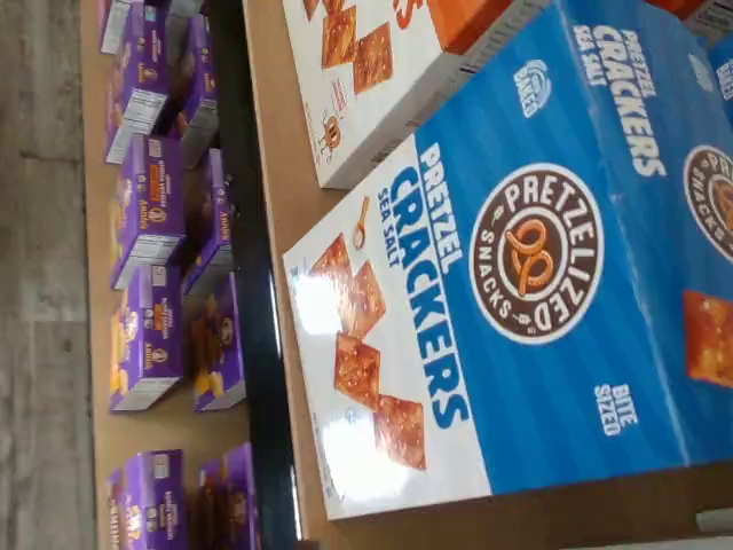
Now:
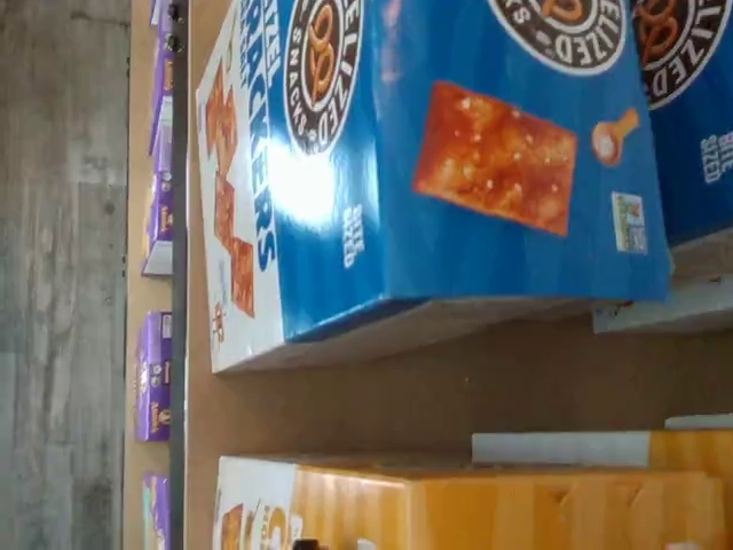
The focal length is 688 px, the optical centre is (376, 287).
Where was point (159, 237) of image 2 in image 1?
[146, 375]
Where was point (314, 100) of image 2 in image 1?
[523, 291]
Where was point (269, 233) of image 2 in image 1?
[456, 396]
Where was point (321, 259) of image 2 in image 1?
[558, 425]
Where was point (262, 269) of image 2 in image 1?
[443, 427]
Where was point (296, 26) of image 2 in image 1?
[485, 229]
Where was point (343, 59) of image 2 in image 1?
[570, 265]
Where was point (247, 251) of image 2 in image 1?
[411, 409]
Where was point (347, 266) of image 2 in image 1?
[609, 434]
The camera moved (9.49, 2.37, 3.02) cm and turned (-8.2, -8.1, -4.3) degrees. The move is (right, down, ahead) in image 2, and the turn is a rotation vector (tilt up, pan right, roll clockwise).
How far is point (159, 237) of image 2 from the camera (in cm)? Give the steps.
Same point in image 1: (146, 375)
Lens distortion: small
Corrected for the turn = (146, 375) rotated by (8.2, 8.1, 4.3) degrees = (249, 261)
Parallax in x = 249 - 159 = 90 px
Pixels from centre = 249 - 376 = -127 px
Depth = (focal length × move right - pixels from centre × move ahead) / parallax = (688 × 9.49 - (-127) × 3.02) / 90 = (6529.12 - (-383.54)) / 90 = 6912.66 / 90 = 76.8 cm
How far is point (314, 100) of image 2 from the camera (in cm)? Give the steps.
Same point in image 1: (523, 291)
Lens distortion: small
Corrected for the turn = (523, 291) rotated by (8.2, 8.1, 4.3) degrees = (633, 205)
Parallax in x = 633 - 314 = 319 px
Pixels from centre = 633 - 376 = 257 px
Depth = (focal length × move right - pixels from centre × move ahead) / parallax = (688 × 9.49 - 257 × 3.02) / 319 = (6529.12 - 776.14) / 319 = 5752.98 / 319 = 18.0 cm
